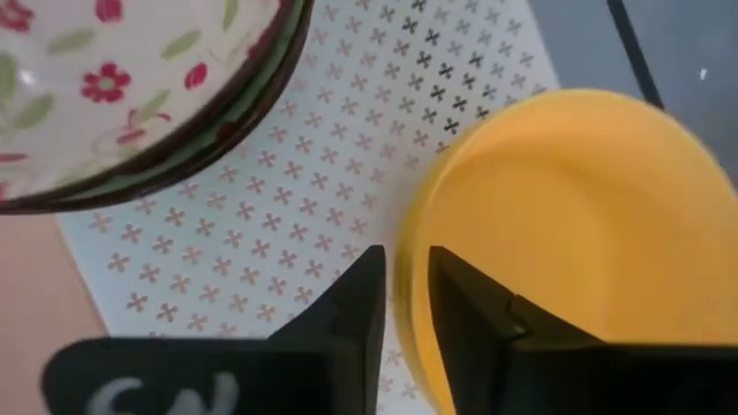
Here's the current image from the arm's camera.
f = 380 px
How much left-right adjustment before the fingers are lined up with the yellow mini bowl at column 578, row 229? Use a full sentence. The sideways correction needed to align the end effector with the yellow mini bowl at column 578, row 229 is 8.4 centimetres to the right.
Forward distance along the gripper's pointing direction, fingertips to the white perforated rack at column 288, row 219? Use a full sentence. Measured along the approach axis, the fingertips are short of the white perforated rack at column 288, row 219 by 3.8 centimetres.
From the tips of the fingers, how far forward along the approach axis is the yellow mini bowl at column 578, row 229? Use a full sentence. The yellow mini bowl at column 578, row 229 lies ahead of the gripper tips, along the gripper axis, by 5.7 centimetres.
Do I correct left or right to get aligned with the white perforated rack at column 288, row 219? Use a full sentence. The lateral correction needed for the white perforated rack at column 288, row 219 is to the left.
